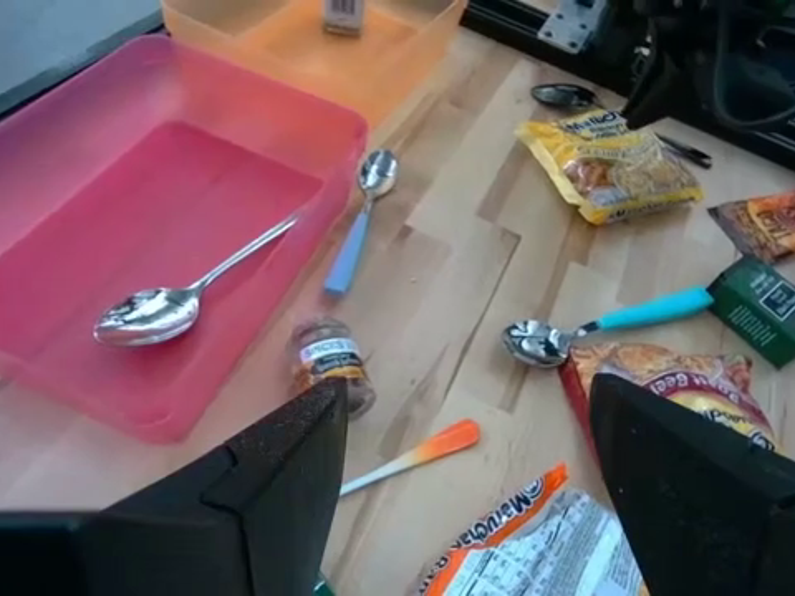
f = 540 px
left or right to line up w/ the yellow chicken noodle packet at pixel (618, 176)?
right
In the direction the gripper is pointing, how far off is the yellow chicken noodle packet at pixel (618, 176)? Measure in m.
0.370 meters
